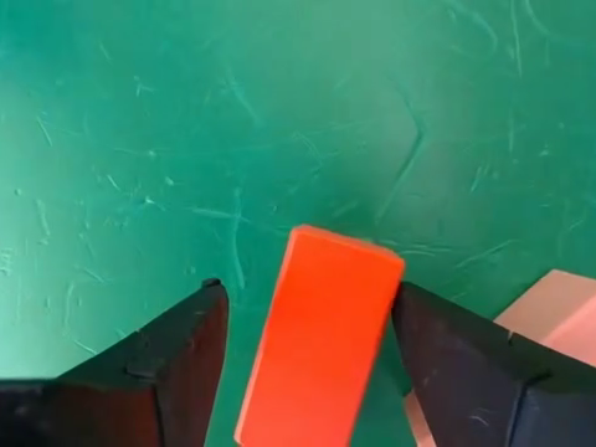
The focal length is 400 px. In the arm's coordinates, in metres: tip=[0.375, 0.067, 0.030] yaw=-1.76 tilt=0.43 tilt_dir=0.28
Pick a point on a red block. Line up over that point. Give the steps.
Red block: at (317, 335)
Spot straight below the gripper: (312, 297)
Offset right in the image ~ 0.003 m
Offset up in the image ~ -0.009 m
Image right, in the arm's axes = (cos(yaw), sin(yaw)) = (cos(-1.76), sin(-1.76)) = (-0.188, -0.982)
Image up, in the arm's axes = (-sin(yaw), cos(yaw)) = (0.982, -0.188)
Move = offset right * image right + offset up * image up = 0.003 * (-0.188, -0.982) + (-0.009) * (0.982, -0.188) = (-0.009, -0.001) m
Target = tip + move = (0.375, 0.067) + (-0.009, -0.001) = (0.366, 0.066) m
Distance to move = sqrt((-0.009)**2 + (-0.001)**2) = 0.009 m
Already lined up (within 0.02 m)? 0.009 < 0.02, so yes
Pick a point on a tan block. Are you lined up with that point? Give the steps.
Tan block: at (587, 325)
Spot straight below the gripper: (312, 297)
Offset right in the image ~ 0.065 m
Offset up in the image ~ -0.005 m
Image right, in the arm's axes = (cos(yaw), sin(yaw)) = (cos(-1.76), sin(-1.76)) = (-0.188, -0.982)
Image up, in the arm's axes = (-sin(yaw), cos(yaw)) = (0.982, -0.188)
Move = offset right * image right + offset up * image up = 0.065 * (-0.188, -0.982) + (-0.005) * (0.982, -0.188) = (-0.017, -0.063) m
Target = tip + move = (0.375, 0.067) + (-0.017, -0.063) = (0.358, 0.004) m
Distance to move = sqrt((-0.017)**2 + (-0.063)**2) = 0.065 m
Lined up (within 0.02 m)? 0.065 >= 0.02, so no
